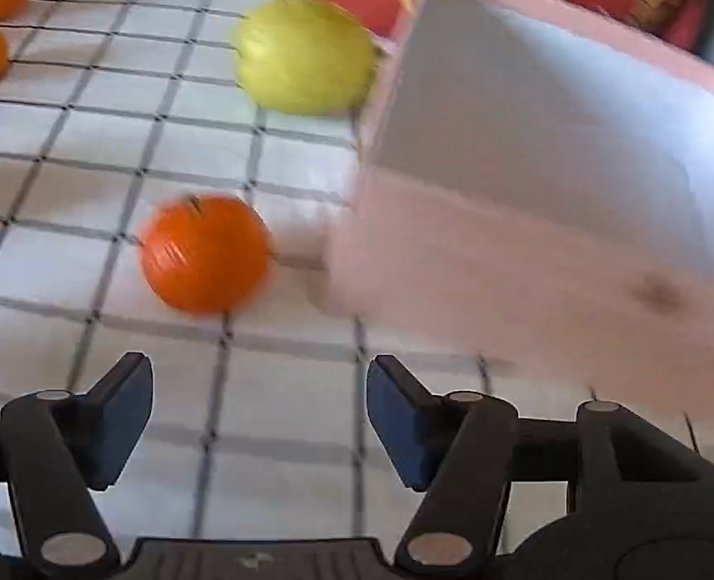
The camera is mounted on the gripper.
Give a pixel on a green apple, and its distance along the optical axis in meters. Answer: (305, 55), 0.260 m
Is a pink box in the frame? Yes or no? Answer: Yes.
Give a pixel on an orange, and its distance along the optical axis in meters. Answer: (207, 252), 0.193 m
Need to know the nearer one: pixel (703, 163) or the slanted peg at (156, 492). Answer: Can't see any slanted peg.
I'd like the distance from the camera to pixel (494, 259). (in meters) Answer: Approximately 0.192 m.
